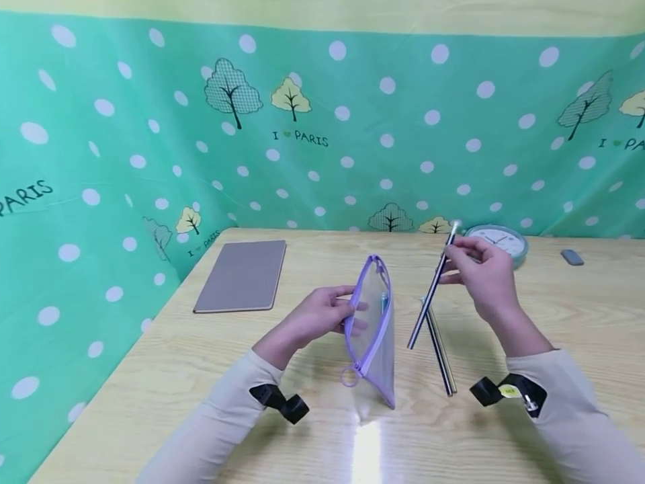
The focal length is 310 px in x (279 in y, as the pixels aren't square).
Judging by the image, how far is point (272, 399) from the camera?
35.7 centimetres

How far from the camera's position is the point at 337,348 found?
1.661 ft

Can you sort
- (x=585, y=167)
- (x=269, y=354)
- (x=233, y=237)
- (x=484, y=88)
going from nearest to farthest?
(x=269, y=354), (x=484, y=88), (x=585, y=167), (x=233, y=237)

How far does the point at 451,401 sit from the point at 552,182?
504 millimetres

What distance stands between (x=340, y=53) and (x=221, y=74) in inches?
8.24

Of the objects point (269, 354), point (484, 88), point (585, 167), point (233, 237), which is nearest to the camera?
point (269, 354)

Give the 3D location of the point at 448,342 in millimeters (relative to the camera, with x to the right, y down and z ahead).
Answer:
(202, 178, 484)

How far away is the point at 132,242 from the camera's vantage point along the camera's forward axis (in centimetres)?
54.8

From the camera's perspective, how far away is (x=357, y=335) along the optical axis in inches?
17.21

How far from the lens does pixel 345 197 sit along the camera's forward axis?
68.6cm

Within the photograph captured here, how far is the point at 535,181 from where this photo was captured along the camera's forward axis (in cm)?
59.2

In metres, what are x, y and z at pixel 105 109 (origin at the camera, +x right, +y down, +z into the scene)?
(-0.344, -0.234, 0.531)

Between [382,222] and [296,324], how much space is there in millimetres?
408

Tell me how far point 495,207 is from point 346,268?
351 mm

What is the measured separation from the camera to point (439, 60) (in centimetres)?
46.9

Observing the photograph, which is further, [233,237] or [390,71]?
[233,237]

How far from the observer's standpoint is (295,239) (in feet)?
2.45

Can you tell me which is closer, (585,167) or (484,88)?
(484,88)

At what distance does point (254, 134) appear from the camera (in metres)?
0.63

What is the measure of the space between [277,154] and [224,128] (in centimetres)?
11.1

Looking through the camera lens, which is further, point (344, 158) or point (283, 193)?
point (283, 193)

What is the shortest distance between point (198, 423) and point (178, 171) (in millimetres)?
535

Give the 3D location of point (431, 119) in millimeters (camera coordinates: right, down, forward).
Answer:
(191, -236, 531)
